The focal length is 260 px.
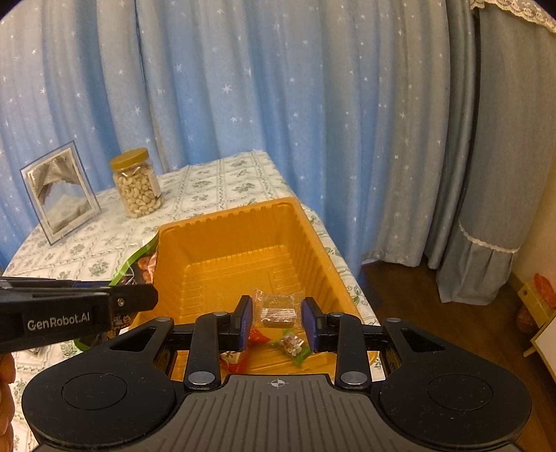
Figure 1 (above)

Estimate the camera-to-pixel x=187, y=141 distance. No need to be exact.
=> Somewhere near 32 in.
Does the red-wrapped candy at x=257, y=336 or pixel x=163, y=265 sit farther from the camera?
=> Looks like pixel x=163, y=265.
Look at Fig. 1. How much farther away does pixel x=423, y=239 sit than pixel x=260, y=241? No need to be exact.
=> Roughly 32 in farther from the camera.
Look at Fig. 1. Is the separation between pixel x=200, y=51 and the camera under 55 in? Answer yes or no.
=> Yes.
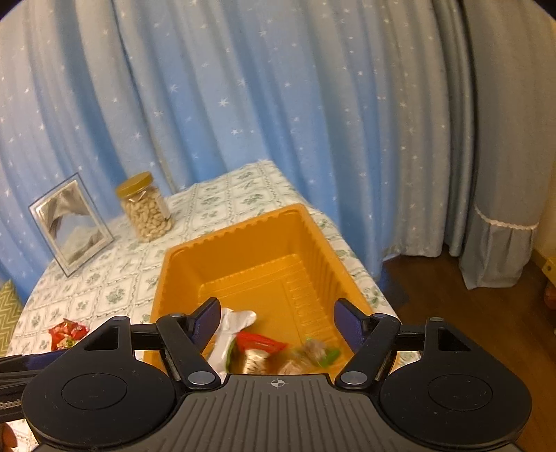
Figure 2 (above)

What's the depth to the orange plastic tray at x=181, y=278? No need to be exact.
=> Close to 14 in.
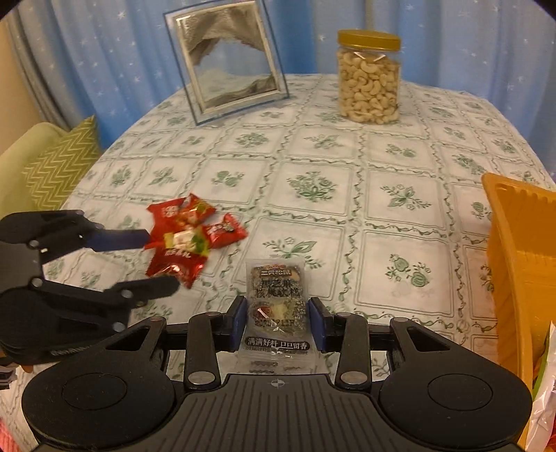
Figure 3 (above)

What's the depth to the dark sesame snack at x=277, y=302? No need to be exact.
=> Looks like 5 in.
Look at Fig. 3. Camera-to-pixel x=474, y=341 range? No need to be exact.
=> 6 in, roughly.
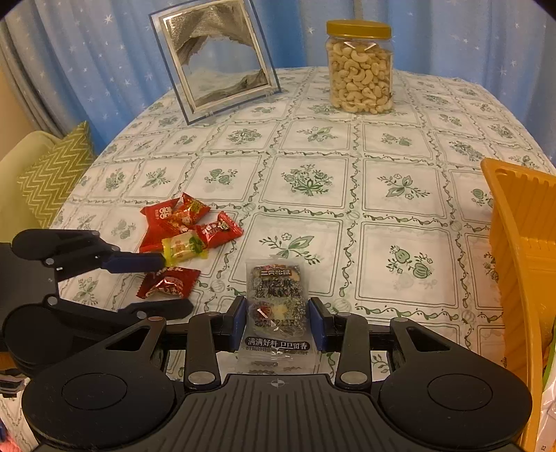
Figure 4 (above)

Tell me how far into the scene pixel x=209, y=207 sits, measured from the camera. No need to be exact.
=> I'd estimate 10 in.
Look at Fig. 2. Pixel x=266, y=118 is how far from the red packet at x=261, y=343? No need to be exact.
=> approx 29 in
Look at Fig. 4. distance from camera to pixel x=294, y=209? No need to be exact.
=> I'd estimate 10 in.
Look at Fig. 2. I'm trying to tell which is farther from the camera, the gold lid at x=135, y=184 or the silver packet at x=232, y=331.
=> The gold lid.
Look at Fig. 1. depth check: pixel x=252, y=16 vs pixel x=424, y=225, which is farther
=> I think pixel x=424, y=225.
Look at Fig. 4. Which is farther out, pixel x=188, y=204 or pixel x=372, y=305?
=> Looks like pixel x=188, y=204.
